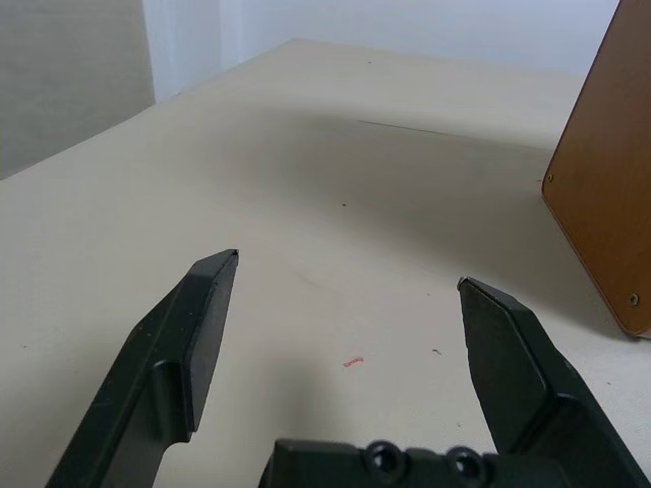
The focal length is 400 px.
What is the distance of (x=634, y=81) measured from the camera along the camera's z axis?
194 mm

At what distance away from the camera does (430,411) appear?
0.135 metres

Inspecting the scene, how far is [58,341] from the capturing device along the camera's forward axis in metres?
0.145

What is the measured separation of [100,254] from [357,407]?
14.0cm

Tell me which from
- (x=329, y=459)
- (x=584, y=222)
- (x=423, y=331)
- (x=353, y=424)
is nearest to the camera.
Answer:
(x=329, y=459)

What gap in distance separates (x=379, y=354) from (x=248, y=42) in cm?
73.1

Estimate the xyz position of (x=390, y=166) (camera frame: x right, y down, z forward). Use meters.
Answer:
(0.048, -0.059, 0.296)

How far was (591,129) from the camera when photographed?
0.743ft

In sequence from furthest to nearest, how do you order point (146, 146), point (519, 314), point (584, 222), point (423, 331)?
1. point (146, 146)
2. point (584, 222)
3. point (423, 331)
4. point (519, 314)

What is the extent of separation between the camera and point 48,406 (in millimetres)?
123

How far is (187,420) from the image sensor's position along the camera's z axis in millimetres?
73

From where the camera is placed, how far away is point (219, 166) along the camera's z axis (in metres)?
0.279

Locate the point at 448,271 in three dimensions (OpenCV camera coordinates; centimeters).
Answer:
(6.2, 1.3, 20.1)

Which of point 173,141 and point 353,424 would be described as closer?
point 353,424

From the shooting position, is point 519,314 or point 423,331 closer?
point 519,314

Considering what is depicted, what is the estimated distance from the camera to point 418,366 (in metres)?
0.150

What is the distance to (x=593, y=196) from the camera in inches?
8.32

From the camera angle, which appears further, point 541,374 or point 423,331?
point 423,331

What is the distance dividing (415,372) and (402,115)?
0.302 metres

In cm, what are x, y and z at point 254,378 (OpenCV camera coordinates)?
(-2.5, 4.7, 14.0)

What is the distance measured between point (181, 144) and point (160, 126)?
0.157ft

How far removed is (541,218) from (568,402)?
0.213 m
